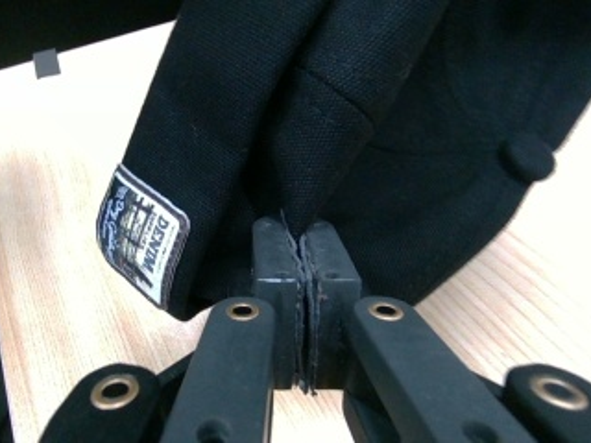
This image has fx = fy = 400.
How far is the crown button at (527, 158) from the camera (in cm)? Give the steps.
Physical span ≈ 1.6 cm
Endpoints: (516, 138), (539, 179)
Apparent span = √((539 − 516)² + (179 − 138)²) = 47 px
Depth = focal length × physical span ÷ apparent span = 400 × 1.6 ÷ 47 = 13.6 cm
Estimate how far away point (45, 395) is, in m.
0.169
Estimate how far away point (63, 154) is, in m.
0.277
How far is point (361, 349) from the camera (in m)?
0.067
